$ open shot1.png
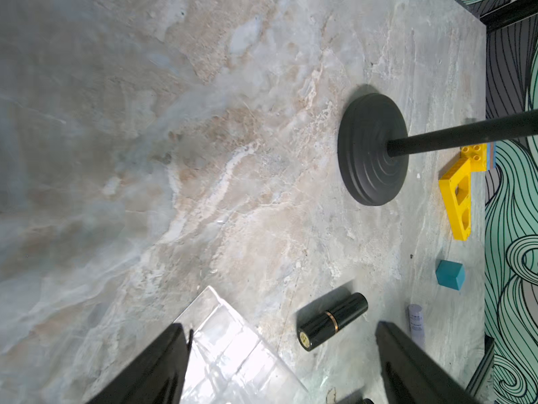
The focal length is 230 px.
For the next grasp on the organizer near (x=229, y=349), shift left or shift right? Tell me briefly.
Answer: Measured against the claw, the organizer near (x=229, y=349) lies left.
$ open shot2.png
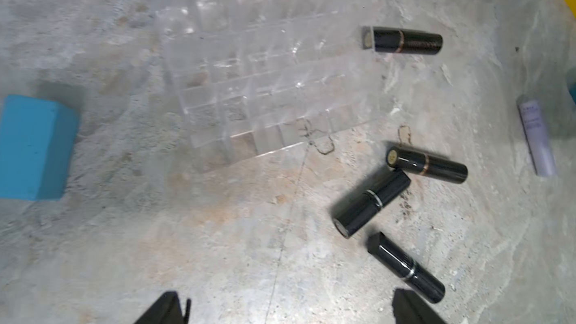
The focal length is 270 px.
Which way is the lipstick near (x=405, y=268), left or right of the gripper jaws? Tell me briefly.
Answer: The lipstick near (x=405, y=268) is positioned to the gripper's right.
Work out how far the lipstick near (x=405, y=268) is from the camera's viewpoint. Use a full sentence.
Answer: Looking through the camera, the lipstick near (x=405, y=268) is about 0.232 metres away.
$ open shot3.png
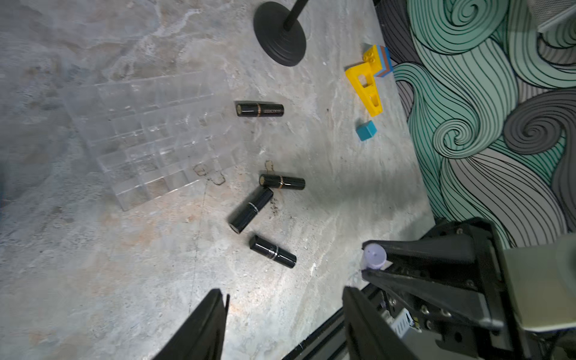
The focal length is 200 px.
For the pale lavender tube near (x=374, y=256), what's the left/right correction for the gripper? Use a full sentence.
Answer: For the fingers to line up with the pale lavender tube near (x=374, y=256), the hand should shift 0.084 metres right.
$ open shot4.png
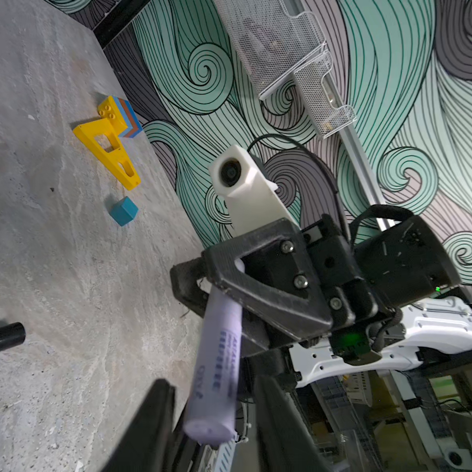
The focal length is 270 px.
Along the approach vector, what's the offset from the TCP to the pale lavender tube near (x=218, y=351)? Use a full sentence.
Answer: Only counting the approach direction, the pale lavender tube near (x=218, y=351) is forward of the fingertip plane by 0.007 metres.
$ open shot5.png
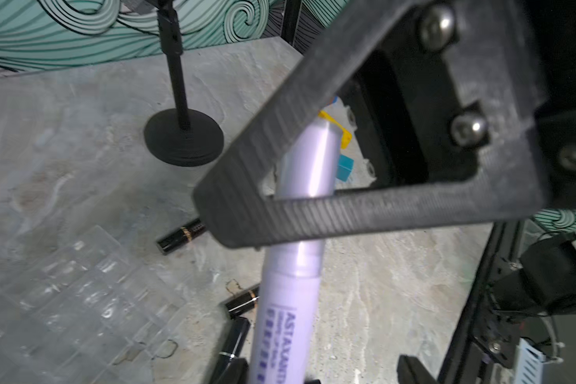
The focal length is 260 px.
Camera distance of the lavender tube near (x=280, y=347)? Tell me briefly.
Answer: The depth of the lavender tube near (x=280, y=347) is 0.071 metres.
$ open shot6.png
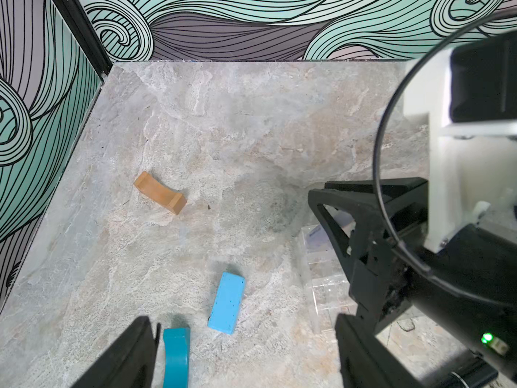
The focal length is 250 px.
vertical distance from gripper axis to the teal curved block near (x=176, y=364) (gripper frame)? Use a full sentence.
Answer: In gripper coordinates, the vertical delta from the gripper's pointing axis to the teal curved block near (x=176, y=364) is 0.190 metres down.
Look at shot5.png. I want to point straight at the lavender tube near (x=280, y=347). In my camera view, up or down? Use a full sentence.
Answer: Pointing the TCP at the lavender tube near (x=280, y=347) means moving it in the image up.
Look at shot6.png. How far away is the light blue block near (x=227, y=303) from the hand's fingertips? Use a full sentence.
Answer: The distance separating the light blue block near (x=227, y=303) from the fingertips is 0.192 metres.
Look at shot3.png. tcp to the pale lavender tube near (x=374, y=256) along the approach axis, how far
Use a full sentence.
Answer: Only counting the approach direction, the pale lavender tube near (x=374, y=256) is forward of the fingertip plane by 0.078 metres.
